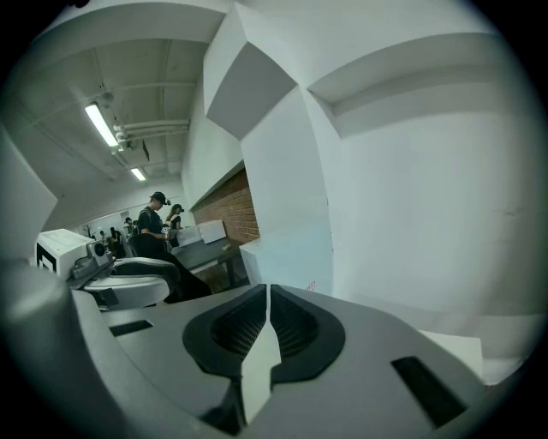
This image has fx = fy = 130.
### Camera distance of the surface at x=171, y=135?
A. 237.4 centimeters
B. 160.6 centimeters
A. 237.4 centimeters

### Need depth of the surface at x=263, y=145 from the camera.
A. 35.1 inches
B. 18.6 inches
B. 18.6 inches

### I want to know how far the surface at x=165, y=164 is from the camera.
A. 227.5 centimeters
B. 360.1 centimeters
B. 360.1 centimeters

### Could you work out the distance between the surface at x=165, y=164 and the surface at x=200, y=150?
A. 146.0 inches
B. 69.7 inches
A. 146.0 inches

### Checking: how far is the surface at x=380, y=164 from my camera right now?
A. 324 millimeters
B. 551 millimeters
A. 324 millimeters

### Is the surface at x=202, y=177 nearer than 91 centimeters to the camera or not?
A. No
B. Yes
A. No

